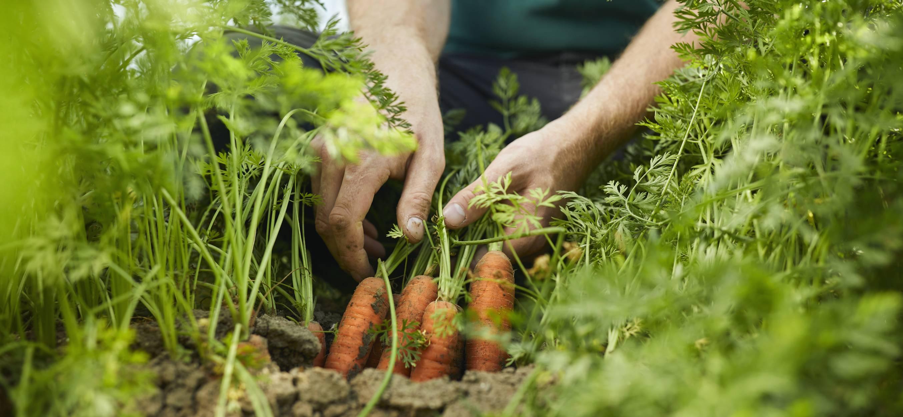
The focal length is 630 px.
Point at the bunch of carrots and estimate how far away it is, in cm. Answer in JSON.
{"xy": [425, 326], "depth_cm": 44.8}
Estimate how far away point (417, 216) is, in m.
0.50
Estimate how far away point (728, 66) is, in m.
0.45
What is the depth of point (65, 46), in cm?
33.5
